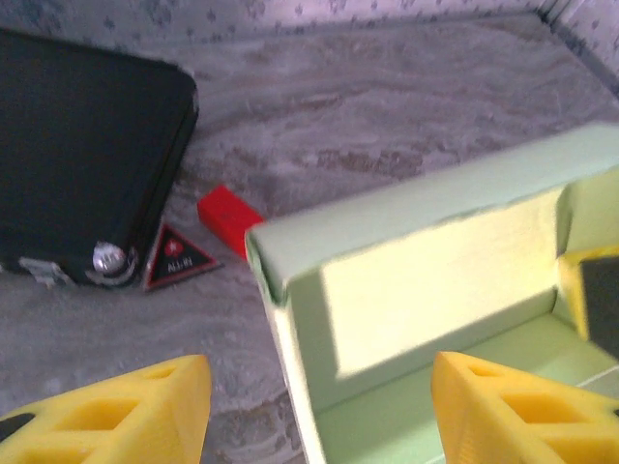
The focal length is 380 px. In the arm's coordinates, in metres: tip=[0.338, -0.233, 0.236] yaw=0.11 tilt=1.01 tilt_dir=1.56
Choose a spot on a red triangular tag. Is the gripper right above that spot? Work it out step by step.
Red triangular tag: pixel (177, 260)
Where the gripper would land: (308, 387)
Error right in the image: about -0.082 m
Error up in the image: about 0.126 m
Image right, in the arm's axes = (cos(yaw), sin(yaw)) = (cos(0.11), sin(0.11)) = (0.994, 0.110)
Image up, in the arm's axes = (-sin(yaw), cos(yaw)) = (-0.110, 0.994)
Move = error right * image right + error up * image up = -0.082 * (0.994, 0.110) + 0.126 * (-0.110, 0.994) = (-0.095, 0.116) m
Goal = tip + move = (0.338, -0.233) + (-0.095, 0.116) = (0.243, -0.117) m
Distance to move = sqrt((-0.095)^2 + 0.116^2) = 0.150 m
Lined up (within 0.02 m)? 0.150 >= 0.02, so no
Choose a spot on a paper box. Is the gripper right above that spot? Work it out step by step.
Paper box: pixel (379, 279)
Where the gripper would land: (308, 387)
Error right in the image: about 0.033 m
Error up in the image: about 0.046 m
Image right, in the arm's axes = (cos(yaw), sin(yaw)) = (cos(0.11), sin(0.11)) = (0.994, 0.110)
Image up, in the arm's axes = (-sin(yaw), cos(yaw)) = (-0.110, 0.994)
Move = error right * image right + error up * image up = 0.033 * (0.994, 0.110) + 0.046 * (-0.110, 0.994) = (0.028, 0.049) m
Goal = tip + move = (0.338, -0.233) + (0.028, 0.049) = (0.366, -0.184) m
Distance to move = sqrt(0.028^2 + 0.049^2) = 0.056 m
Lined up (within 0.02 m)? 0.056 >= 0.02, so no
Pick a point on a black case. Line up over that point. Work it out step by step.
Black case: pixel (98, 123)
Where the gripper would land: (308, 387)
Error right in the image: about -0.151 m
Error up in the image: about 0.209 m
Image right, in the arm's axes = (cos(yaw), sin(yaw)) = (cos(0.11), sin(0.11)) = (0.994, 0.110)
Image up, in the arm's axes = (-sin(yaw), cos(yaw)) = (-0.110, 0.994)
Move = error right * image right + error up * image up = -0.151 * (0.994, 0.110) + 0.209 * (-0.110, 0.994) = (-0.173, 0.191) m
Goal = tip + move = (0.338, -0.233) + (-0.173, 0.191) = (0.165, -0.042) m
Distance to move = sqrt((-0.173)^2 + 0.191^2) = 0.258 m
Lined up already (within 0.02 m)? 0.258 >= 0.02, so no
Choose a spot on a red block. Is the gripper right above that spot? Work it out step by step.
Red block: pixel (224, 213)
Where the gripper would land: (308, 387)
Error right in the image: about -0.046 m
Error up in the image: about 0.162 m
Image right, in the arm's axes = (cos(yaw), sin(yaw)) = (cos(0.11), sin(0.11)) = (0.994, 0.110)
Image up, in the arm's axes = (-sin(yaw), cos(yaw)) = (-0.110, 0.994)
Move = error right * image right + error up * image up = -0.046 * (0.994, 0.110) + 0.162 * (-0.110, 0.994) = (-0.064, 0.156) m
Goal = tip + move = (0.338, -0.233) + (-0.064, 0.156) = (0.274, -0.077) m
Distance to move = sqrt((-0.064)^2 + 0.156^2) = 0.169 m
Lined up (within 0.02 m)? 0.169 >= 0.02, so no
